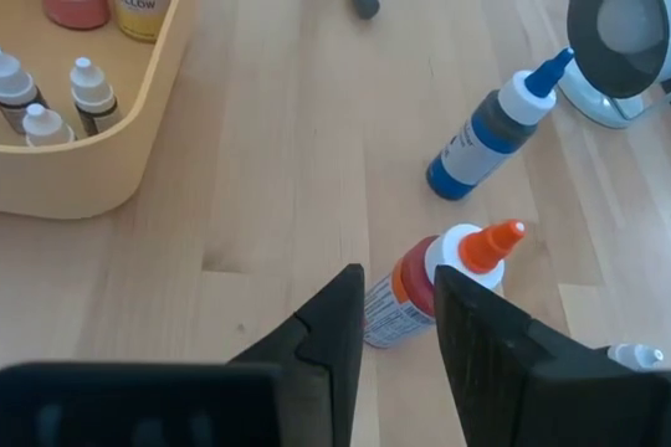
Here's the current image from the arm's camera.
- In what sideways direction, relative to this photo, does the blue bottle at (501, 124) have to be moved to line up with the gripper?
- left
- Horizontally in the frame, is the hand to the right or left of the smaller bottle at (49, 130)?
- right
